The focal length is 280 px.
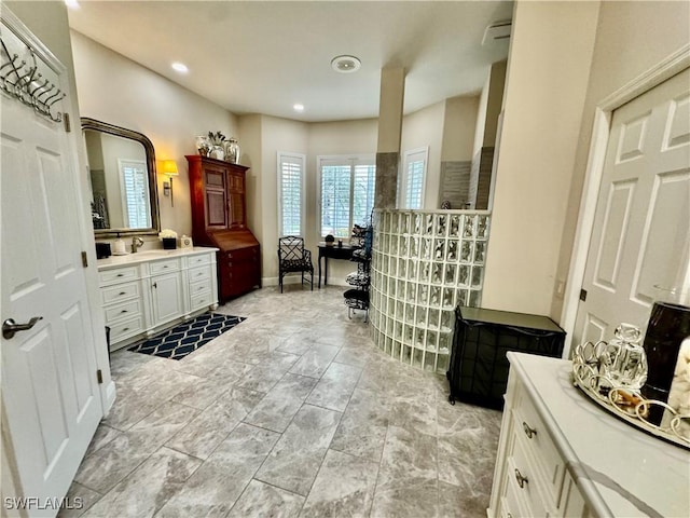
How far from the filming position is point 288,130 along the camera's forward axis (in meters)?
4.73

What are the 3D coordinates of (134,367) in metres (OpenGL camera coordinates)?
(-1.83, -0.94, -2.38)

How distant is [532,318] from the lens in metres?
1.96

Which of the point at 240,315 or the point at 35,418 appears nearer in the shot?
the point at 35,418

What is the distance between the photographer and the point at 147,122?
3.25 m

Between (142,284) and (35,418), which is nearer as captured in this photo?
(35,418)

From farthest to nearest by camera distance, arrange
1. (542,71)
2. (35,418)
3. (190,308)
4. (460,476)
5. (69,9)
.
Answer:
(190,308), (69,9), (542,71), (460,476), (35,418)

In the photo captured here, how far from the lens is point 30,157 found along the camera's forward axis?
117 cm

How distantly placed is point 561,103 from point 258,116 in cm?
413

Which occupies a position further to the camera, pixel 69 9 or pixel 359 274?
pixel 359 274

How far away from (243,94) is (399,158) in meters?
2.41

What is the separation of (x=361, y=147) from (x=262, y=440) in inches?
169

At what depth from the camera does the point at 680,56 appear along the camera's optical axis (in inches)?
43.1

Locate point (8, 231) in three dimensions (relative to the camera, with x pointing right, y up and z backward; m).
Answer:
(-1.23, 0.10, -1.00)

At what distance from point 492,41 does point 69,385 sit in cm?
388

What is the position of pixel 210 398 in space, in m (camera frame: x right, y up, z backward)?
(-0.99, -1.03, -2.03)

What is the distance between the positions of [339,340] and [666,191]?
2601 mm

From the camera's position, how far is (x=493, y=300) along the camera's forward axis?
83.4 inches

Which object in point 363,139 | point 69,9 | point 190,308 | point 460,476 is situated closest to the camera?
point 460,476

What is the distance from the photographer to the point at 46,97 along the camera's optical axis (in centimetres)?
134

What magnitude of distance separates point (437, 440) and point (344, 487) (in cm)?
66

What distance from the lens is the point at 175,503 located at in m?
1.31

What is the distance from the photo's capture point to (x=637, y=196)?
1310 mm
